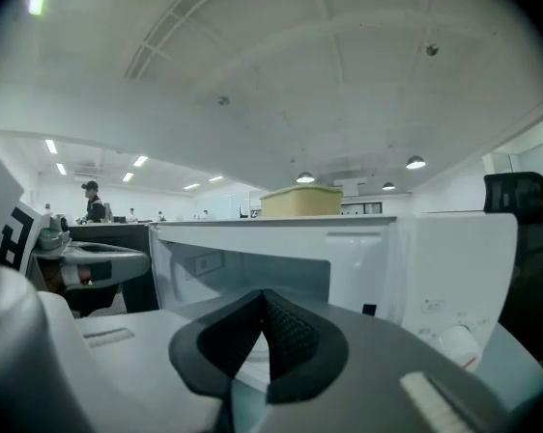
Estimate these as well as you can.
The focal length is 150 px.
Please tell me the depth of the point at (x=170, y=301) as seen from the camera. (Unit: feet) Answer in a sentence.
The photo places the point at (x=170, y=301) at a depth of 0.8 feet.
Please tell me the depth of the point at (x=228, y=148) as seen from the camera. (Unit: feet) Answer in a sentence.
The photo places the point at (x=228, y=148) at a depth of 10.9 feet.
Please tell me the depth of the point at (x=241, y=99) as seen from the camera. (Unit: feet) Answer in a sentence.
The photo places the point at (x=241, y=99) at a depth of 7.9 feet.
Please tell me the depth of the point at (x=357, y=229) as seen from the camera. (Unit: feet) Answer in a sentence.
The photo places the point at (x=357, y=229) at a depth of 0.3 feet.
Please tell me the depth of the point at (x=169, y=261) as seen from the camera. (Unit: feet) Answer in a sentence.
The photo places the point at (x=169, y=261) at a depth of 0.8 feet.
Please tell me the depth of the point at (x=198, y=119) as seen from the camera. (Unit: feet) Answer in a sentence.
The photo places the point at (x=198, y=119) at a depth of 8.1 feet.
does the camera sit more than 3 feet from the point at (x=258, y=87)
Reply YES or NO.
YES
